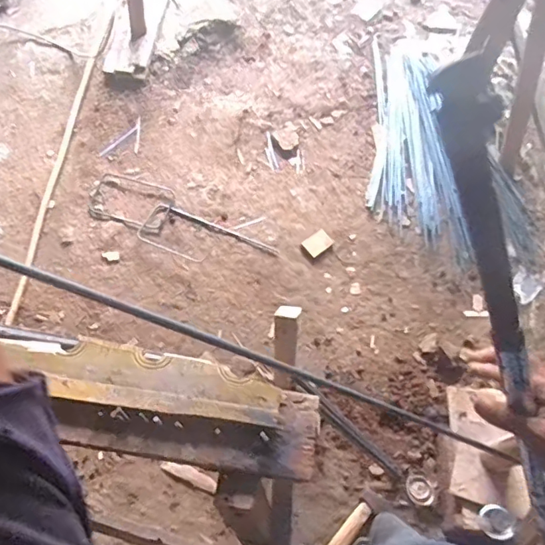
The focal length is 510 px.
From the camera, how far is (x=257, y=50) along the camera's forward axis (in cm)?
225.6

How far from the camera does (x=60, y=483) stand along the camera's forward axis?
26.1 centimetres

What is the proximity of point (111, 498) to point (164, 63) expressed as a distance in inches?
65.45

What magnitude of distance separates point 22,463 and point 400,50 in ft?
8.21

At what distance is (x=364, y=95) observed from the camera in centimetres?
220.5

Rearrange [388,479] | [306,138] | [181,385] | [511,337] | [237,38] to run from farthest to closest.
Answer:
[237,38] → [306,138] → [388,479] → [181,385] → [511,337]

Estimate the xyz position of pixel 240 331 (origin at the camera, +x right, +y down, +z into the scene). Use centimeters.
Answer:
(-10.5, 19.3, 164.3)

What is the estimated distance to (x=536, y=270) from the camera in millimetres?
1852

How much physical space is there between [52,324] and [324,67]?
1.55 metres

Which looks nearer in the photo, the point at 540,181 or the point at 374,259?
the point at 374,259

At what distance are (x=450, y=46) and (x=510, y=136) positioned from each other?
0.63 metres

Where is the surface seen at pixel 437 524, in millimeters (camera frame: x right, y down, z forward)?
(462, 703, 1412)

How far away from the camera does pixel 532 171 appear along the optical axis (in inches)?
82.49

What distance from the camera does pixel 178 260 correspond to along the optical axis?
5.548ft

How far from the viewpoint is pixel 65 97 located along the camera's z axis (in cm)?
204.7

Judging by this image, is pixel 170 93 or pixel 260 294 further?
pixel 170 93

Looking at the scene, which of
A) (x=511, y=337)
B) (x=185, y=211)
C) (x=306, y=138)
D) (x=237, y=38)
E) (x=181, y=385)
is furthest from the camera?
(x=237, y=38)

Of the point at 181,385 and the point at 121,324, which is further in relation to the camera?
the point at 121,324

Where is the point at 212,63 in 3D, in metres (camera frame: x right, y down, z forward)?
(-0.258, -0.898, 2.176)

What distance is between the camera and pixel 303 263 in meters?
1.75

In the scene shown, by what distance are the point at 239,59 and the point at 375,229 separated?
3.290ft

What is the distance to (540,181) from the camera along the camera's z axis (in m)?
2.10

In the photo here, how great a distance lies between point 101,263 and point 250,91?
3.184ft
